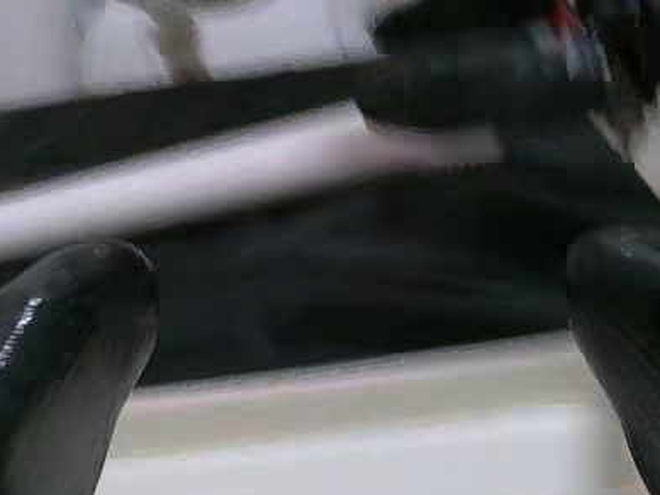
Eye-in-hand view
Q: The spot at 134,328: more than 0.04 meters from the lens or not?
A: yep
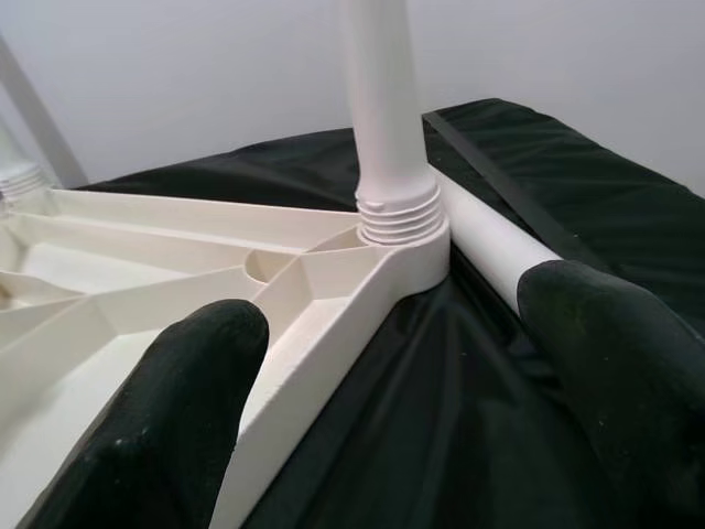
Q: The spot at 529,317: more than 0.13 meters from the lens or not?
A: nope
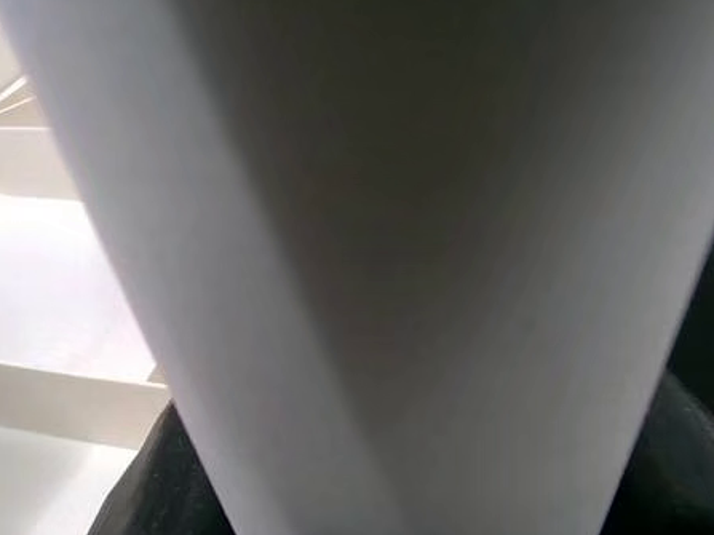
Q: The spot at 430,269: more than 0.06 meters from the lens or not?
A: nope
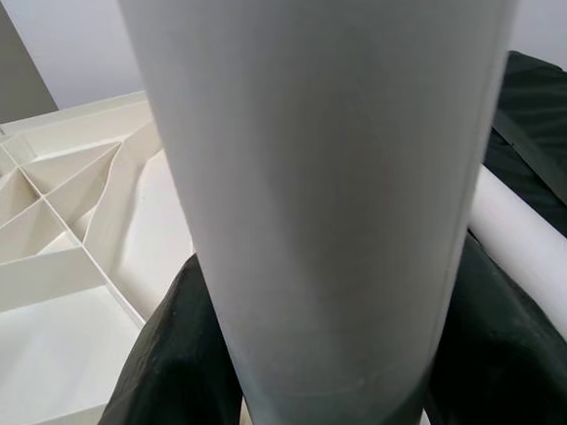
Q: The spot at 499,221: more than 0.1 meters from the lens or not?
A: yep
